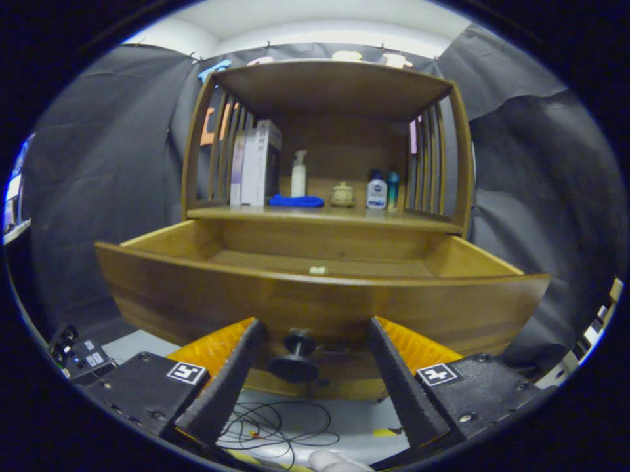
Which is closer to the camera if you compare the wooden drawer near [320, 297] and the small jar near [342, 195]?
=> The wooden drawer
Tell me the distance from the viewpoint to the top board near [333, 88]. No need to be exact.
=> 0.44 m
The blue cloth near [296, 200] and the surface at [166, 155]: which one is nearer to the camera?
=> The blue cloth near [296, 200]
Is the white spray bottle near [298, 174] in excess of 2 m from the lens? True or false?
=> False
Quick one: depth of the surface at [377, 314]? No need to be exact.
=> 0.15 m
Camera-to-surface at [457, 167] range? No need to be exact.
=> 0.86 m
